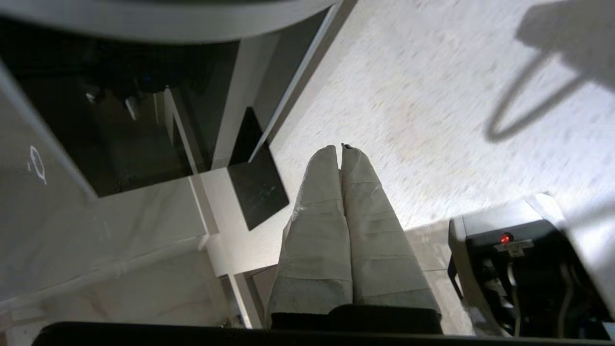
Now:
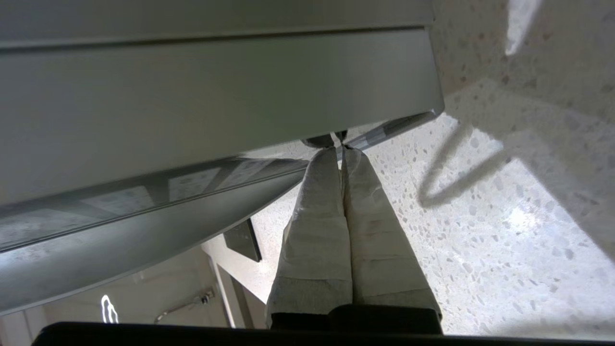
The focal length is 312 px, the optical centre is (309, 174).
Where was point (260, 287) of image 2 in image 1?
[284, 238]
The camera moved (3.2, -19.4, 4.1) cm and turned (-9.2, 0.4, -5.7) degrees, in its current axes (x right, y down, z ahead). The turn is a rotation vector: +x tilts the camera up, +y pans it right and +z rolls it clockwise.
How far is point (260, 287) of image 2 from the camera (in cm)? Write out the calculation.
In image 1: (284, 238)
Lens distortion: small
Corrected for the turn = (284, 238) rotated by (9.2, -0.4, 5.7) degrees = (279, 184)
Parallax in y = 184 - 287 = -103 px
Pixels from centre = 184 - 174 = 10 px
Depth = (focal length * move down - pixels from centre * move ahead) / parallax = (312 * (-19.4) - 10 * 4.1) / (-103) = (-6052.8 - 41) / (-103) = -6093.8 / (-103) = 59.2 cm
